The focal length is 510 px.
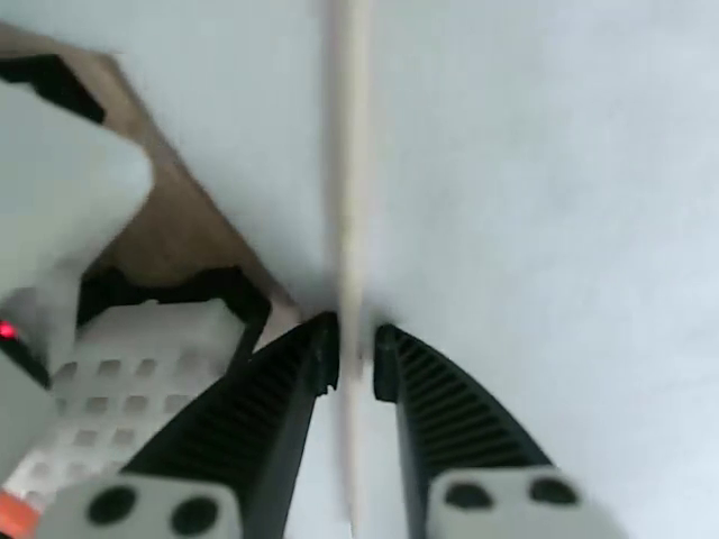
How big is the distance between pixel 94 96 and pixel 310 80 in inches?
1.82

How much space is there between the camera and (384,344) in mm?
120

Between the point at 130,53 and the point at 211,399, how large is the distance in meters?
0.074

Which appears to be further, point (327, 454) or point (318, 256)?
point (327, 454)

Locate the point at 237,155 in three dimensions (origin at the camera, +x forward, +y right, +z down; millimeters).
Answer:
(115, -30, -26)

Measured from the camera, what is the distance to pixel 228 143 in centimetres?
11.4

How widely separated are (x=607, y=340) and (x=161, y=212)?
4.63 inches

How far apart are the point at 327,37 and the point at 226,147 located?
0.033 metres

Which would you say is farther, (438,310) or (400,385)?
(438,310)

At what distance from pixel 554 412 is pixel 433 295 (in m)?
0.053

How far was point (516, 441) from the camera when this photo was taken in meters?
0.091

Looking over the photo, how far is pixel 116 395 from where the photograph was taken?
0.113 metres

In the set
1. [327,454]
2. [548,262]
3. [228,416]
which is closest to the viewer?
[228,416]

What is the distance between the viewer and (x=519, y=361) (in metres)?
0.139

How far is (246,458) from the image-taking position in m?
0.087

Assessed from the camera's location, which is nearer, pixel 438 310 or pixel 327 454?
pixel 438 310

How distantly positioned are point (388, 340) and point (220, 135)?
6.1 centimetres

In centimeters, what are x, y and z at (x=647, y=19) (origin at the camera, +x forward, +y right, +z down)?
(10.1, 5.5, -5.0)

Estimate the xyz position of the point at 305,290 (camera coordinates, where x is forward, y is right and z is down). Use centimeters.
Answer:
(13.1, -1.7, 0.5)

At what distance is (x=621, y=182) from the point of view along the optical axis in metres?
0.116

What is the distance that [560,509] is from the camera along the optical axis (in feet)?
0.246

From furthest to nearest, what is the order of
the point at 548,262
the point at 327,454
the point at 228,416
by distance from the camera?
the point at 327,454, the point at 548,262, the point at 228,416

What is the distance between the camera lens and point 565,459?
0.155 m
